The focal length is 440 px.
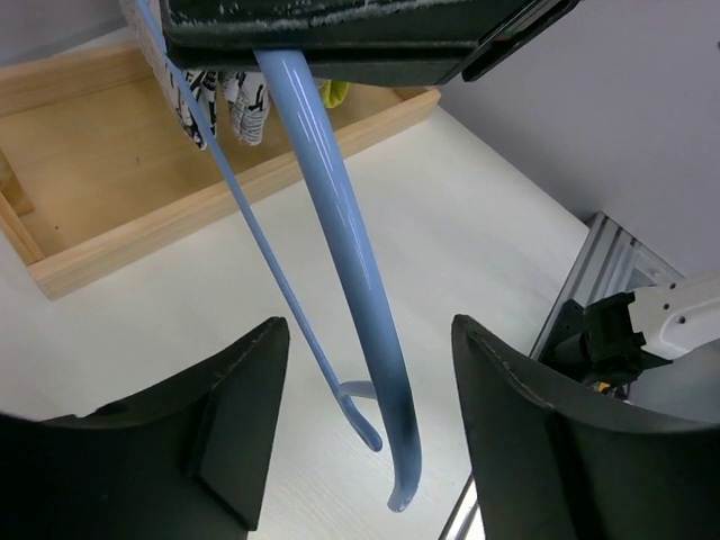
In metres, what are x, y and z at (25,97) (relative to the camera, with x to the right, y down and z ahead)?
(-0.371, -0.189, 0.473)

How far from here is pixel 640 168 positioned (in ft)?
2.16

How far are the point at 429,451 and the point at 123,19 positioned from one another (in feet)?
2.23

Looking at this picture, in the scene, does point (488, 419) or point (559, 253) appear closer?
point (488, 419)

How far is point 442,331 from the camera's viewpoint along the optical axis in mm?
541

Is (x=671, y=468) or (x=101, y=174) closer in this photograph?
(x=671, y=468)

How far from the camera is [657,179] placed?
655 millimetres

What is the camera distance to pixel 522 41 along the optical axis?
12.3 cm

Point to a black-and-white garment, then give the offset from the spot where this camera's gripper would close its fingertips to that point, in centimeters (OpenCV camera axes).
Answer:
(250, 114), offset (-11.3, -17.0, 27.3)

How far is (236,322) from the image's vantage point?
1.516 feet

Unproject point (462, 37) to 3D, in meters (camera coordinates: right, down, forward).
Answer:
(0.025, -0.060, 0.112)

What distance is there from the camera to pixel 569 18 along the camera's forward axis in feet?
1.91

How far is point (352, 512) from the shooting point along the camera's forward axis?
419 millimetres

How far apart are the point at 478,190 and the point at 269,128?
321mm

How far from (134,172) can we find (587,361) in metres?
0.56

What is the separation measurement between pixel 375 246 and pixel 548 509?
1.632 ft

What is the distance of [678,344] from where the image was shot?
1.399 feet

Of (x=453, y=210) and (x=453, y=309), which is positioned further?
(x=453, y=210)
